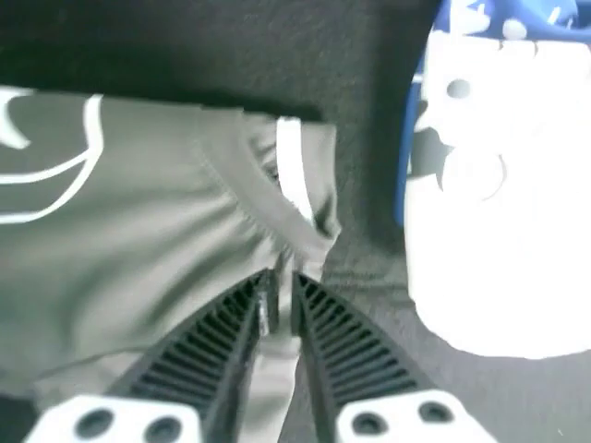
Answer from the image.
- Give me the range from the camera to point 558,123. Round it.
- 17 centimetres
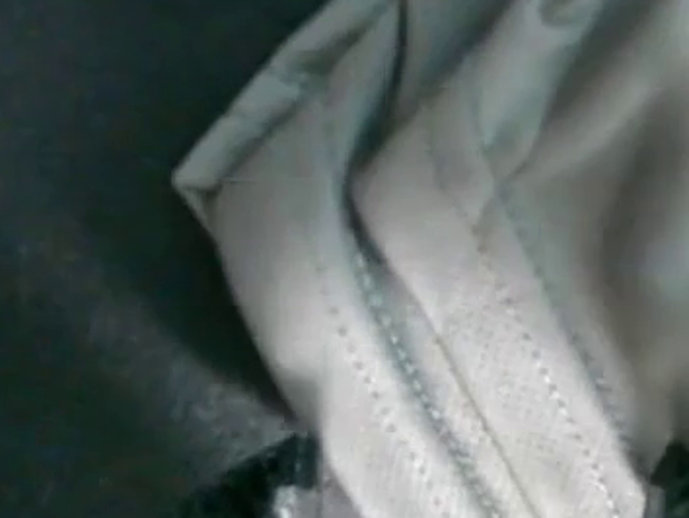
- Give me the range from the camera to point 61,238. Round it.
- 13 centimetres
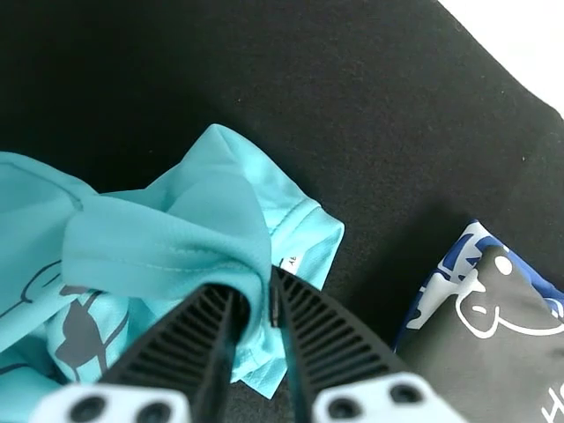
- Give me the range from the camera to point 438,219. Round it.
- 29 centimetres
